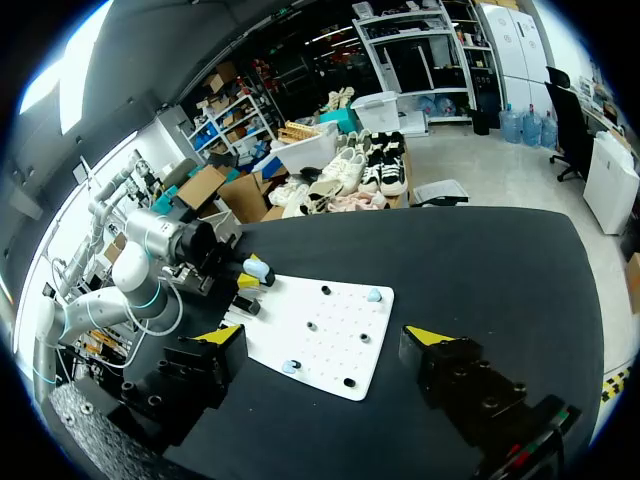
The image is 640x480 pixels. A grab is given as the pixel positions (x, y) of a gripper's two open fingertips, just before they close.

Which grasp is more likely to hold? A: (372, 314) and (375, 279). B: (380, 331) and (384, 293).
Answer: A

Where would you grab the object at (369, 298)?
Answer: [[371, 315], [379, 279]]

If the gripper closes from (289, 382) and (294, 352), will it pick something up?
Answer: Yes

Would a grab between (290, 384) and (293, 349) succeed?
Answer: Yes

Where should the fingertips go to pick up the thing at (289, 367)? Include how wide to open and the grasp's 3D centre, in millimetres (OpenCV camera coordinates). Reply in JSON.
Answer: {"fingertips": [[288, 380], [293, 353]], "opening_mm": 39, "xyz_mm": [-45, 158, 253]}

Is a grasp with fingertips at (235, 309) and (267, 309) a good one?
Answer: Yes

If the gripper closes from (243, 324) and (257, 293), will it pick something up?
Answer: No

